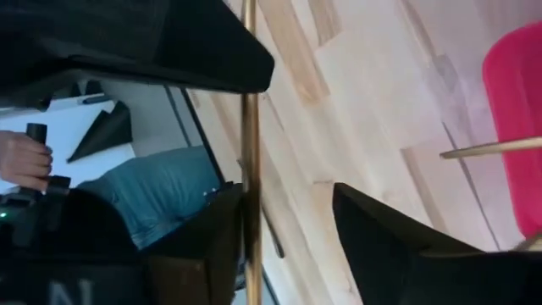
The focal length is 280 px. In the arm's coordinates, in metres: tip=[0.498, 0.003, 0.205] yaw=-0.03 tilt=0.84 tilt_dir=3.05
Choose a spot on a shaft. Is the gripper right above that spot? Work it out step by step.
Shaft: pixel (250, 101)
Where the gripper would land: (451, 127)
Error right in the image ≈ -0.006 m
Error up in the image ≈ 0.038 m
Image right, in the arm's axes = (cos(yaw), sin(yaw)) = (cos(-0.03), sin(-0.03)) = (1.000, -0.030)
Image up, in the arm's axes = (-sin(yaw), cos(yaw)) = (0.030, 1.000)
Move = error right × image right + error up × image up = -0.006 × (1.000, -0.030) + 0.038 × (0.030, 1.000) = (-0.005, 0.038) m
Target = tip + move = (0.498, 0.003) + (-0.005, 0.038) = (0.493, 0.041) m
Distance to move = √((-0.005)² + 0.038²) = 0.038 m
Lined up (within 0.02 m)? 0.038 ≥ 0.02, so no
